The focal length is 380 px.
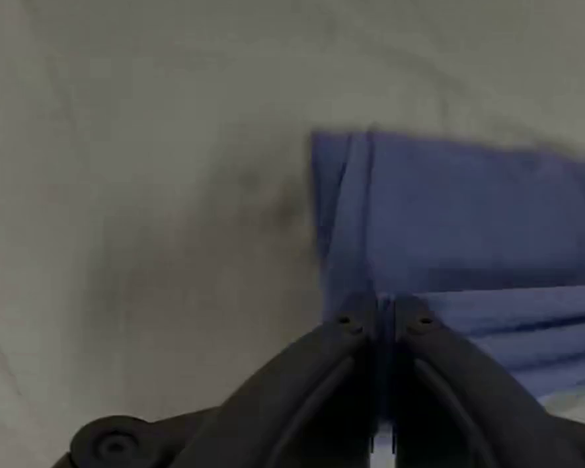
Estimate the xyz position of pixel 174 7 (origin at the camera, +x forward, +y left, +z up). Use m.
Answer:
(0.232, 0.095, 0.154)

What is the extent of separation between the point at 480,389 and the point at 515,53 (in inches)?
12.06

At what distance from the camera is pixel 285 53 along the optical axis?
0.223m

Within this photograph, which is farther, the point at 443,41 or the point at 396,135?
the point at 443,41

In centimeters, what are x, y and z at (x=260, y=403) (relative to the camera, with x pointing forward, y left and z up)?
(7.2, 0.8, -3.4)

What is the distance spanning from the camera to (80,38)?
214 millimetres

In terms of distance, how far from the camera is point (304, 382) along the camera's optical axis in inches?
3.06

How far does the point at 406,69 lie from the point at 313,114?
3.17 inches

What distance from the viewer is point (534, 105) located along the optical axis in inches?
8.96

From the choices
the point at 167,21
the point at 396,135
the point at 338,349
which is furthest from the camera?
the point at 167,21

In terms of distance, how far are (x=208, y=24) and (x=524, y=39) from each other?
11.24 inches

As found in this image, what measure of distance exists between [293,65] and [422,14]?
0.139 m

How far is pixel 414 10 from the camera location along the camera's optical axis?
26.3 centimetres

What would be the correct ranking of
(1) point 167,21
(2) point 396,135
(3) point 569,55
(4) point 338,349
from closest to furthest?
(4) point 338,349
(2) point 396,135
(1) point 167,21
(3) point 569,55

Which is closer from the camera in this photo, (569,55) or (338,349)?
(338,349)

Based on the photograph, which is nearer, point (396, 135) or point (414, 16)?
point (396, 135)

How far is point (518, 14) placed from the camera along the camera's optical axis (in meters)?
0.290

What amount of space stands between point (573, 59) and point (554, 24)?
70 mm

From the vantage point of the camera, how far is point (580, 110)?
0.234 meters

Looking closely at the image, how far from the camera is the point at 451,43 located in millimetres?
248

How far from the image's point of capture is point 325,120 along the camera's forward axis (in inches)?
8.05

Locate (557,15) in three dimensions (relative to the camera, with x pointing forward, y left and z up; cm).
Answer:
(30.8, -30.7, 25.0)

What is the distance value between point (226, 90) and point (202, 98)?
0.015 m
